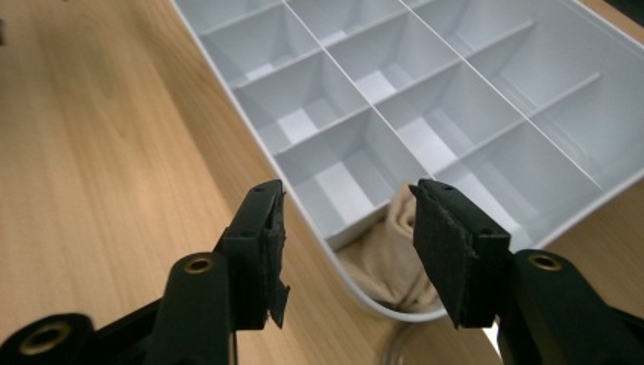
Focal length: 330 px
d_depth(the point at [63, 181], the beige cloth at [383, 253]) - 7.2 centimetres.
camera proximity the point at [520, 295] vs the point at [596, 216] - The point at [520, 295].
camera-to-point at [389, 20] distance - 26.2 centimetres.
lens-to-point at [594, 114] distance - 24.8 centimetres.
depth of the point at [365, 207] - 24.8 centimetres.
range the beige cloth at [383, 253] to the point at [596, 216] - 17.3 centimetres.
